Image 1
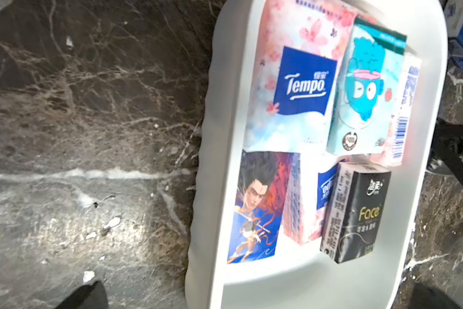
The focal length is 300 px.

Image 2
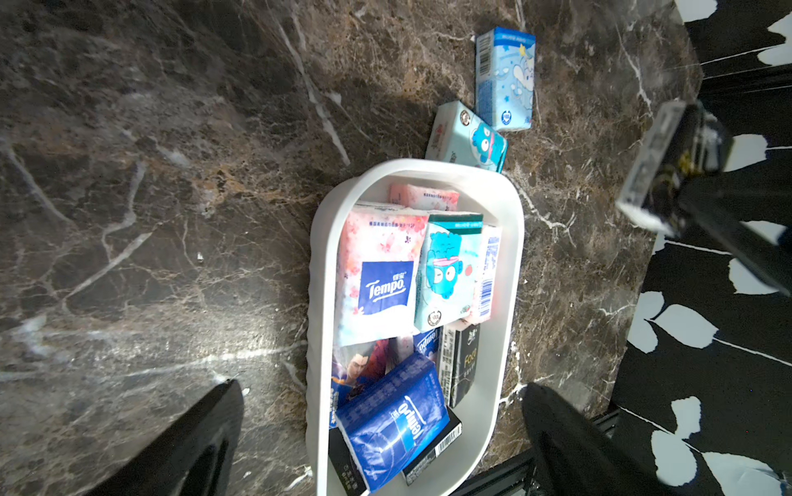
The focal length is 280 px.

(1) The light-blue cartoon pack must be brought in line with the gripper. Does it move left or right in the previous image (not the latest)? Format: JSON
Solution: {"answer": "left"}
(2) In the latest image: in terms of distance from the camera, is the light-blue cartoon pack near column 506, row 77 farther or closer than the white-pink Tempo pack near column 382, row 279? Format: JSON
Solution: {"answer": "farther"}
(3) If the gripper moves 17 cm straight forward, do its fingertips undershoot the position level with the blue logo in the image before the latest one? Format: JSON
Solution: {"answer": false}
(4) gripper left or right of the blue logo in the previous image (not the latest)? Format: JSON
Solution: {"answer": "left"}
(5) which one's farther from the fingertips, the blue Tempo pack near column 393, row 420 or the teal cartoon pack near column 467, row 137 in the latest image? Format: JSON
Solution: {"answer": "teal cartoon pack"}
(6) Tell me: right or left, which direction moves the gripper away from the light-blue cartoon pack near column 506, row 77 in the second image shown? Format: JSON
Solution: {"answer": "left"}
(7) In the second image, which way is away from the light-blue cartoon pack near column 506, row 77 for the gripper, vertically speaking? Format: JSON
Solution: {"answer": "down"}
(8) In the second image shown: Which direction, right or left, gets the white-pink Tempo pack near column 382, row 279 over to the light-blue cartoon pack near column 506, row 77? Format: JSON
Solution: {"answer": "right"}
